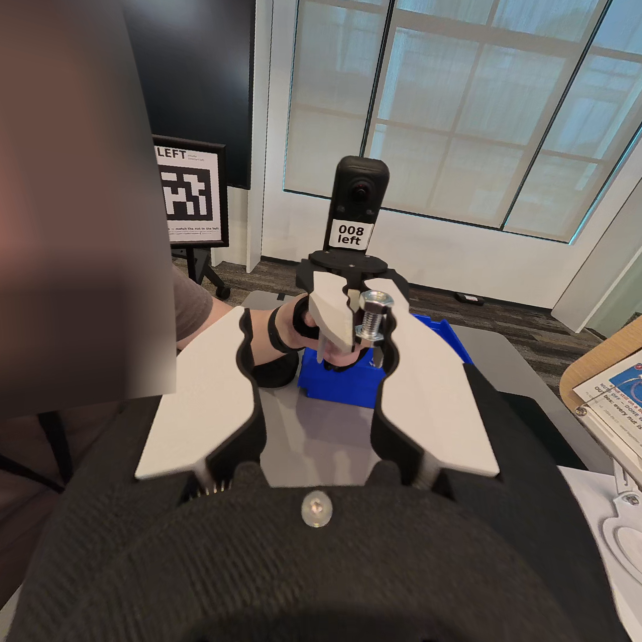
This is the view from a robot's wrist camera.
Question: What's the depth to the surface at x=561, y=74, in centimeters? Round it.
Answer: Its depth is about 216 cm.

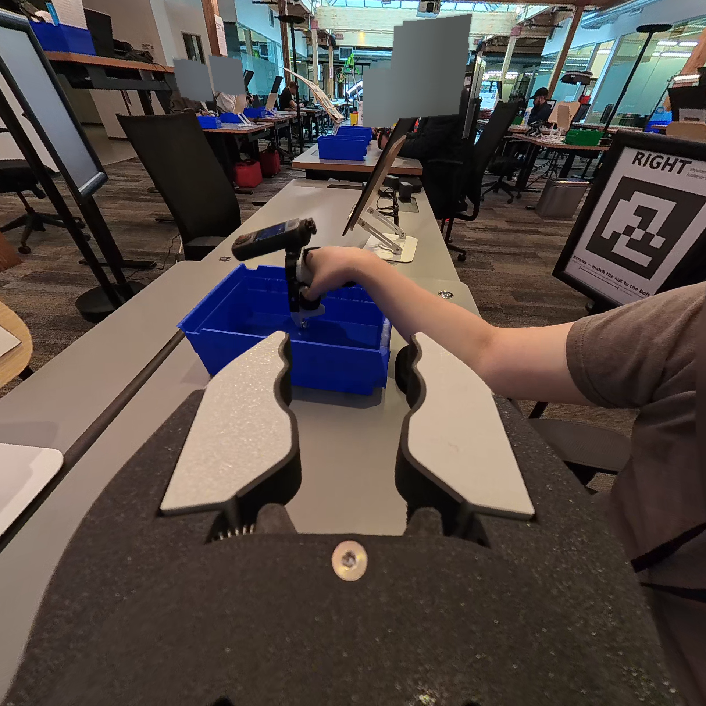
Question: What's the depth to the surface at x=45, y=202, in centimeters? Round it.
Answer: Its depth is about 337 cm.

